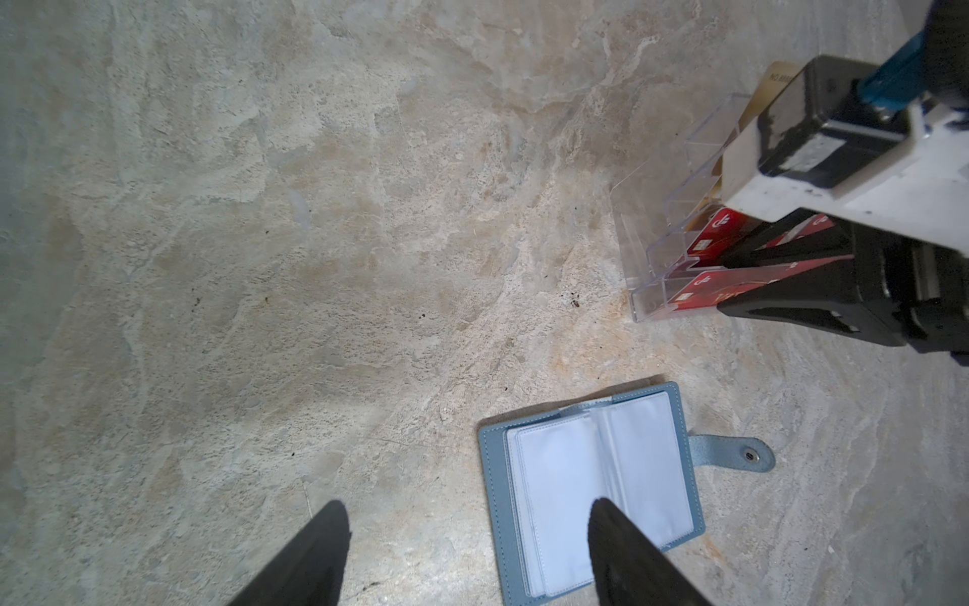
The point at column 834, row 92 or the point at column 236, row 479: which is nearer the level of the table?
point at column 236, row 479
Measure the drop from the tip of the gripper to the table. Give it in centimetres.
11.8
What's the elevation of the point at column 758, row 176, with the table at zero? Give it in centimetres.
12.8
